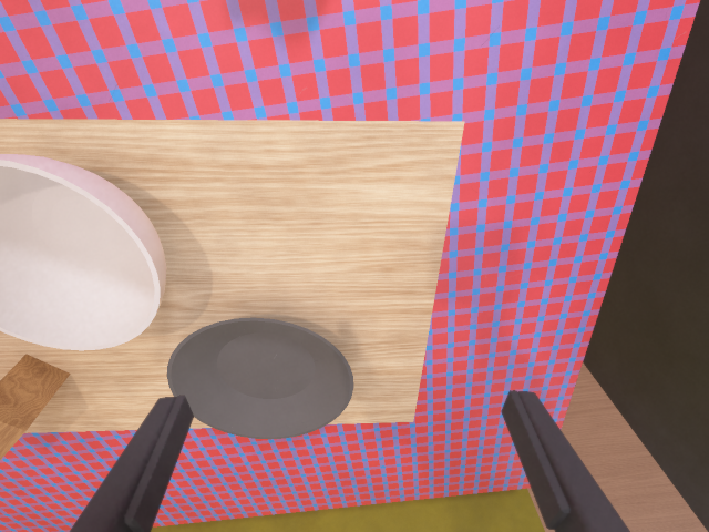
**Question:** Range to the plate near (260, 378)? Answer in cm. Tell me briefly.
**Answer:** The plate near (260, 378) is at a depth of 31.2cm.

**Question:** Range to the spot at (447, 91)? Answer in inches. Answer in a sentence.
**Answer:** The distance from the camera to the spot at (447, 91) is 7.8in.

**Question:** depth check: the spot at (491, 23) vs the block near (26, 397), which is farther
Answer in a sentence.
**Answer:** Of the pair the spot at (491, 23) and the block near (26, 397), the one farther out is the block near (26, 397).

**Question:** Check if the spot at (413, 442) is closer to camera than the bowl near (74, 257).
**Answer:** No

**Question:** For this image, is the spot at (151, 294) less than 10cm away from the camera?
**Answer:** No

